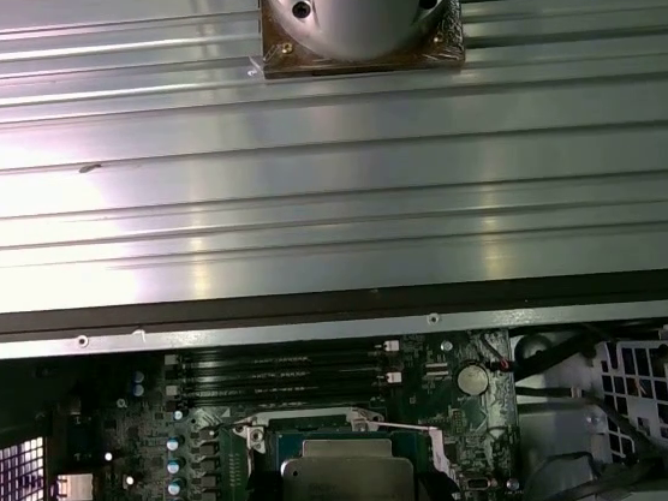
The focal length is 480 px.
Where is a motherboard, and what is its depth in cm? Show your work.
Pixel: (170, 429)
Endpoints: (66, 454), (517, 421)
Size in pixels = √((517 - 66)² + (454 - 421)²) = 452 px
Physical size ≈ 30.6 cm
Distance = focal length · physical size / size in pixels = 480 · 30.6 / 452 = 32.5 cm
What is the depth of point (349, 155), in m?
0.375
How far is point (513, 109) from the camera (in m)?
0.372
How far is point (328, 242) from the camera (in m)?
0.370
